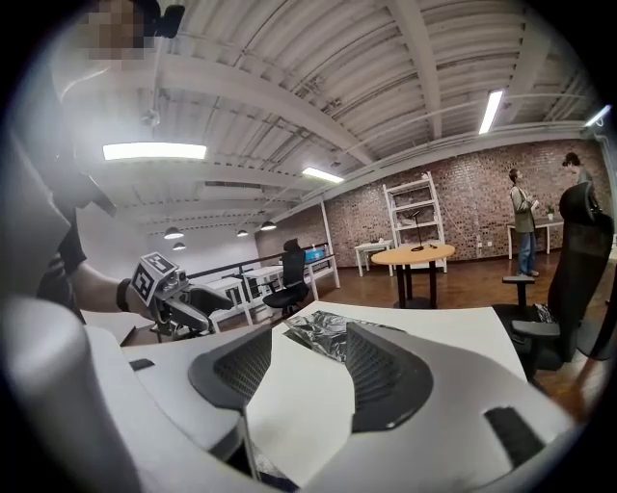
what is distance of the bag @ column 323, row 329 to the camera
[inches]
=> 20.3 in
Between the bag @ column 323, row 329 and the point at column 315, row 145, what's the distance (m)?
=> 3.129 m
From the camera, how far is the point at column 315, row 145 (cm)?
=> 255.2 cm
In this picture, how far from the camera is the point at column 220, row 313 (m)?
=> 2.358 m
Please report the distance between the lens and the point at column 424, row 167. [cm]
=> 262.0 cm
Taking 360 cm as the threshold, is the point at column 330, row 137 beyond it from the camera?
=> no
